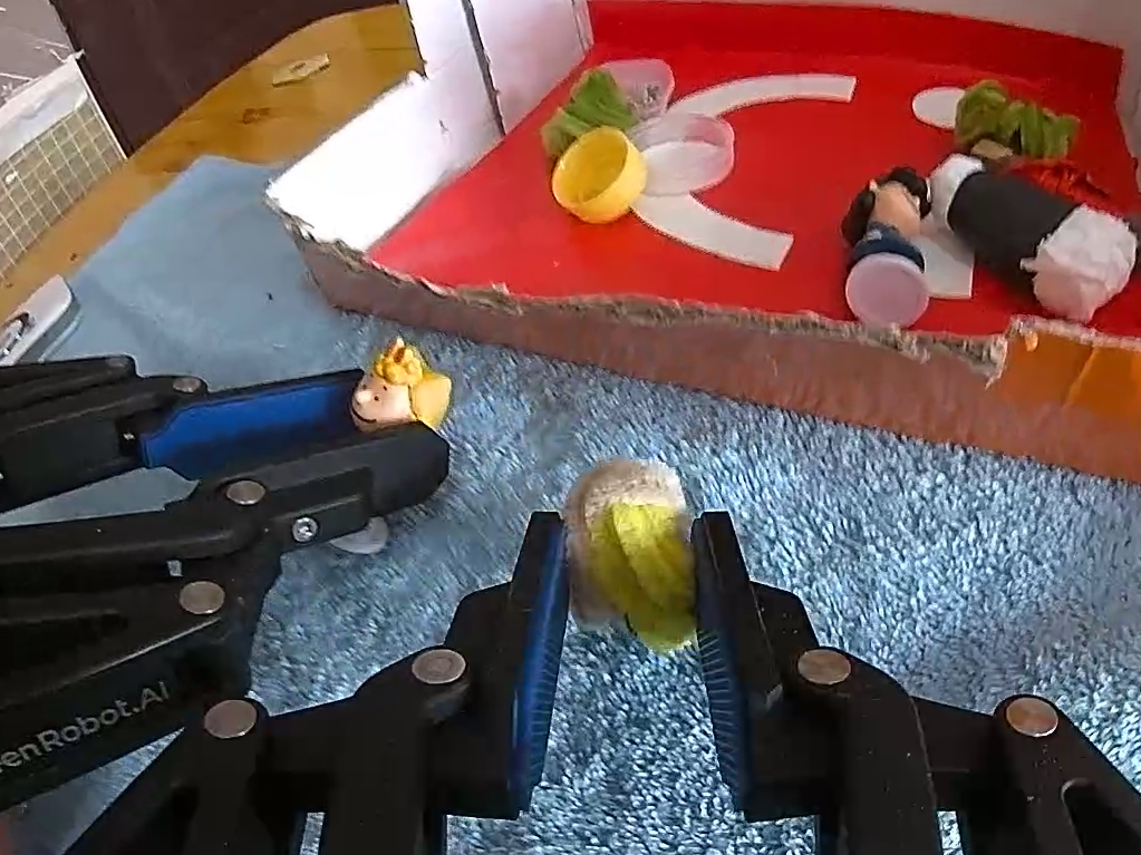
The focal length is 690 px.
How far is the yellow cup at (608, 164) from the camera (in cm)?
22.3
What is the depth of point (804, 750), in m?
0.069
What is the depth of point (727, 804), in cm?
10.5
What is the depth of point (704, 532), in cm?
11.0
